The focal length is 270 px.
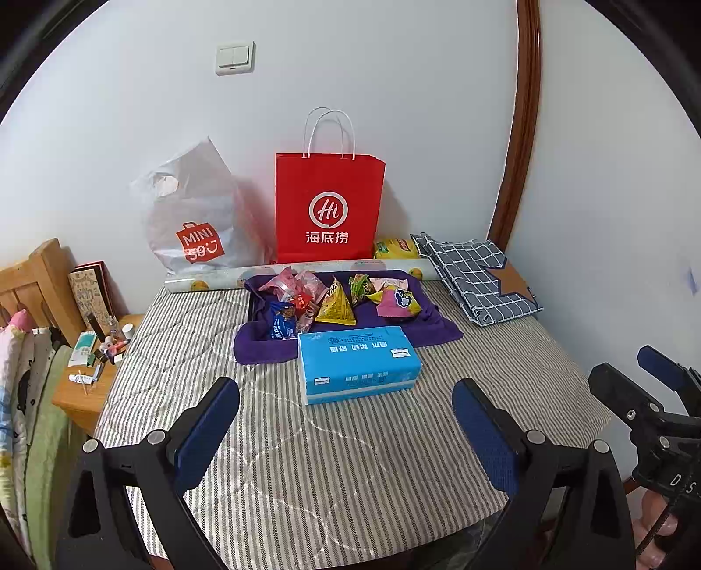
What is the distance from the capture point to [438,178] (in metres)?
0.665

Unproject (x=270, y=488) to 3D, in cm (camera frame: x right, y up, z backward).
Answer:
(-8.2, -20.2, -23.7)

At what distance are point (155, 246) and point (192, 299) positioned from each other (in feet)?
0.514

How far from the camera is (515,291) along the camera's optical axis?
597 mm

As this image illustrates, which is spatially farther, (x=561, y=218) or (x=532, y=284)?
(x=532, y=284)

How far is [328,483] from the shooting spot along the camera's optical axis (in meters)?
0.252

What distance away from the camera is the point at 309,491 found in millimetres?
241

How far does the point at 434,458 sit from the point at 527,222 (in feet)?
2.420

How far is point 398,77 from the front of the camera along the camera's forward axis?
1.549ft

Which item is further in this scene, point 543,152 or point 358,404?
point 543,152

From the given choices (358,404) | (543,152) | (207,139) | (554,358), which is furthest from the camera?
(543,152)

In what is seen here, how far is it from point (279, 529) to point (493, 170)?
37.60 inches

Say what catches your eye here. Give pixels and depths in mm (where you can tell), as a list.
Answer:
- limp translucent plastic bag (193, 215): 449 mm
- low wooden stand (83, 395)
- blue tissue pack (357, 362): 334 mm
- purple towel (432, 327): 438 mm
- table (351, 461): 278 mm
- red paper bag (329, 206): 555 mm

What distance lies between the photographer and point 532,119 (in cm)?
50.9

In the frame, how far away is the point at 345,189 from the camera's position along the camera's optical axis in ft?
1.761

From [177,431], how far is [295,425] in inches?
10.65

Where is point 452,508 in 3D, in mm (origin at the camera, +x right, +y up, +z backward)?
(121, -232, -223)

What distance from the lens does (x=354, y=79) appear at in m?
0.464
